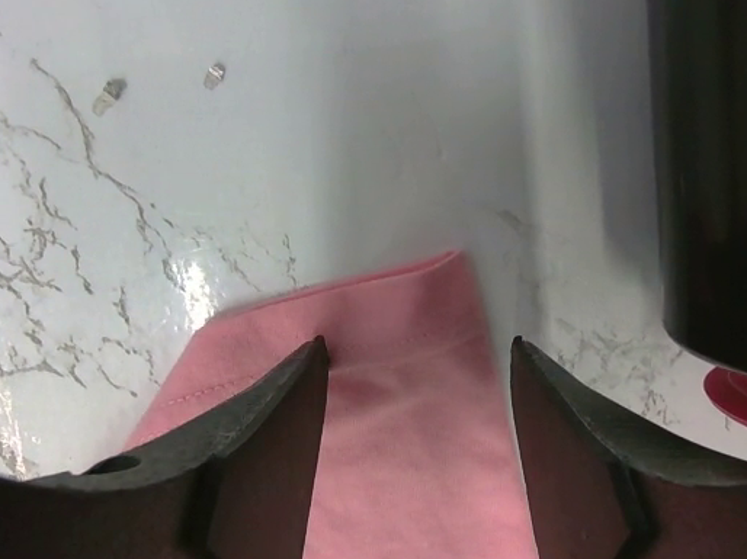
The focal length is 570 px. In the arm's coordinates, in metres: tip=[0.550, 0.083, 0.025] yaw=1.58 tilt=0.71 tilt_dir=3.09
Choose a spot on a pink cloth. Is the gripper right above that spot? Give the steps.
Pink cloth: pixel (419, 524)
Going straight down, the gripper lands at: (416, 352)
Gap right in the picture ~ 0.001 m
Gap up in the picture ~ -0.054 m
Picture right, in the arm's axes = (cos(yaw), sin(yaw)) = (cos(1.58), sin(1.58)) = (-0.009, 1.000)
Picture up, in the arm's axes = (-sin(yaw), cos(yaw)) = (-1.000, -0.009)
Move = gap right * picture right + gap up * picture up = 0.001 * (-0.009, 1.000) + (-0.054) * (-1.000, -0.009) = (0.054, 0.001) m
Target = tip + move = (0.550, 0.083) + (0.054, 0.001) = (0.604, 0.084) m
Length of the move = sqrt(0.054**2 + 0.001**2) = 0.054 m
Lined up (within 0.02 m)? 0.054 >= 0.02, so no
